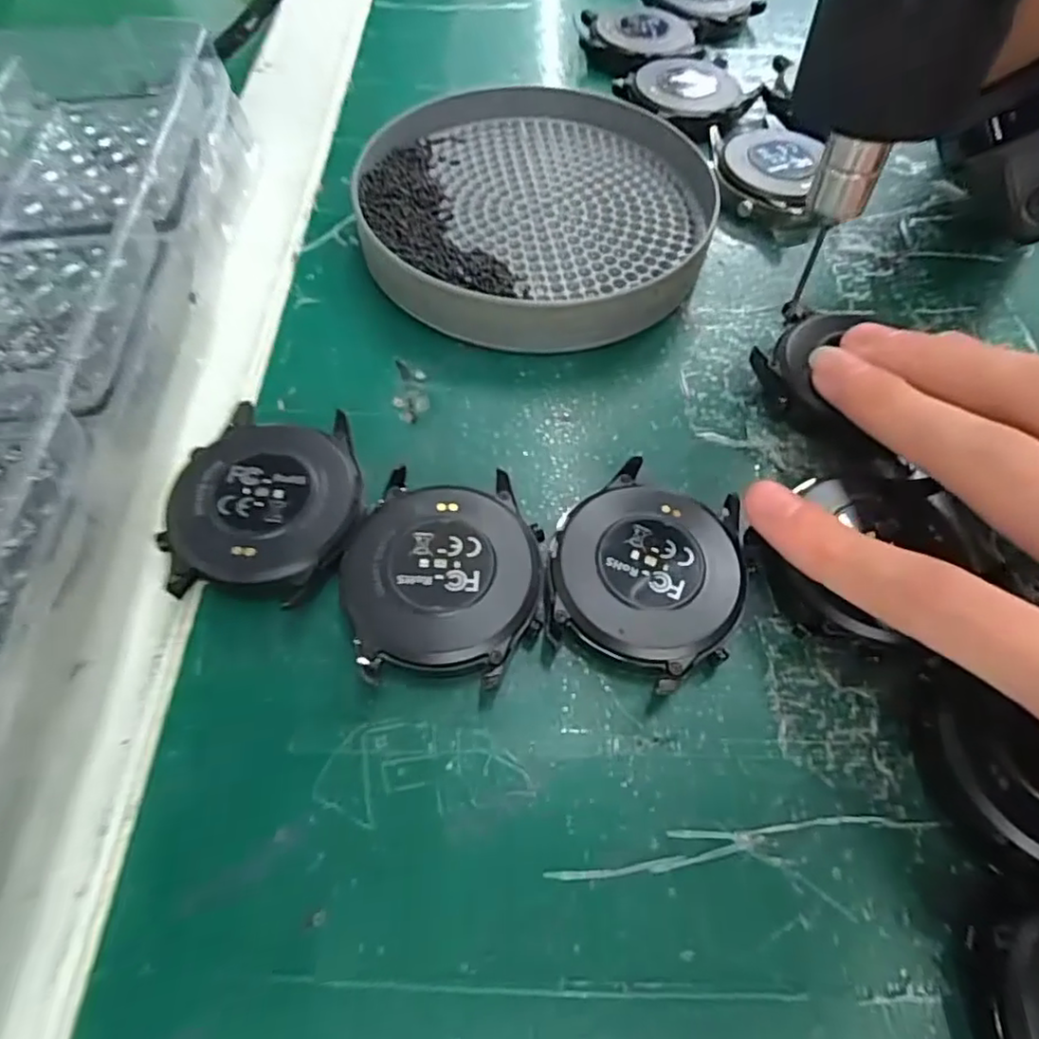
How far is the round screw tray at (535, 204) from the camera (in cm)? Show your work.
Edges: (352, 206), (720, 206)
Physical size ≈ 12.2 cm
Size in the image = 720 − 352 = 368 px
Focal length ≈ 630 px
Depth = focal length × physical size ÷ size in the image = 630 × 12.2 ÷ 368 = 20.9 cm
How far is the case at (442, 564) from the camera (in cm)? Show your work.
Edges: (496, 471), (496, 687)
Physical size ≈ 5.0 cm
Size in the image = 687 − 471 = 216 px
Depth = focal length × physical size ÷ size in the image = 630 × 5.0 ÷ 216 = 14.6 cm
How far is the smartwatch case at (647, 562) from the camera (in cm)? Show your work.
Edges: (641, 456), (641, 668)
Physical size ≈ 4.9 cm
Size in the image = 668 − 456 = 212 px
Depth = focal length × physical size ÷ size in the image = 630 × 4.9 ÷ 212 = 14.6 cm
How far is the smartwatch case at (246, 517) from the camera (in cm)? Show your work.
Edges: (165, 507), (362, 507)
Physical size ≈ 4.8 cm
Size in the image = 362 − 165 = 197 px
Depth = focal length × physical size ÷ size in the image = 630 × 4.8 ÷ 197 = 15.4 cm
